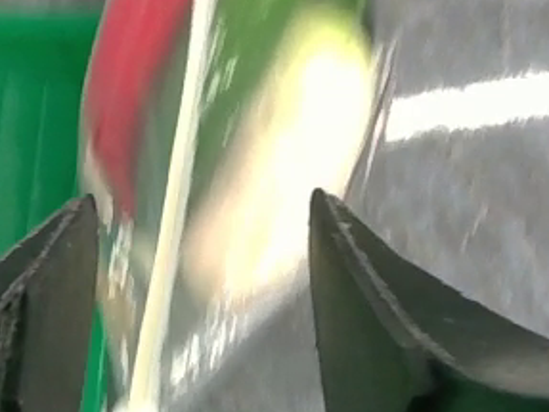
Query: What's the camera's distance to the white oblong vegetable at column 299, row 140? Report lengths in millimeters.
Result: About 253 mm.
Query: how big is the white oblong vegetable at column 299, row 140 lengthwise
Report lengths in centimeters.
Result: That's around 10.7 cm.
